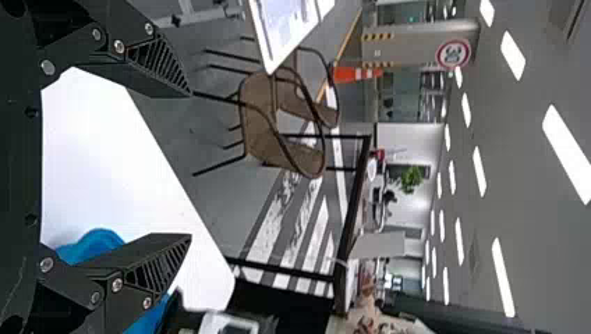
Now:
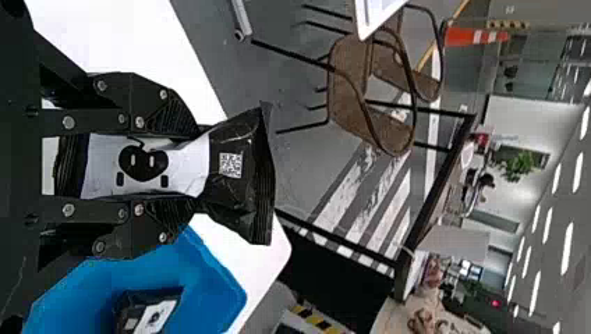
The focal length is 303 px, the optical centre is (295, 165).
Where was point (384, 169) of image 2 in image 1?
[302, 198]
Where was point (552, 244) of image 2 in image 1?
[448, 240]
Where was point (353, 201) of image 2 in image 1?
[279, 234]
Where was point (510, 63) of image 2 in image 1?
[386, 96]
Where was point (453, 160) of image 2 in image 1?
[362, 174]
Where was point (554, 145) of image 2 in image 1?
[431, 158]
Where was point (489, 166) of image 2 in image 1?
[389, 183]
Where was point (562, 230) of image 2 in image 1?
[452, 226]
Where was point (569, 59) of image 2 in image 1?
[426, 89]
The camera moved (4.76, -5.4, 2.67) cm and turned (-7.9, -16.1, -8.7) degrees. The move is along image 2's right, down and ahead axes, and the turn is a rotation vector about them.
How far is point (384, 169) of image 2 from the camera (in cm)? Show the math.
In image 1: (302, 198)
Lens distortion: small
With the camera's turn undone = (302, 198) rotated by (7.9, 16.1, 8.7) degrees = (387, 164)
Parallax in y = 164 - 169 = -5 px, too small to triangulate
Depth: about 363.0 cm
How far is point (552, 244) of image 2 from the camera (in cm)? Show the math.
In image 1: (448, 240)
Lens distortion: small
With the camera's turn undone = (448, 240) rotated by (7.9, 16.1, 8.7) degrees = (554, 240)
Parallax in y = 240 - 244 = -4 px, too small to triangulate
Depth: about 659.6 cm
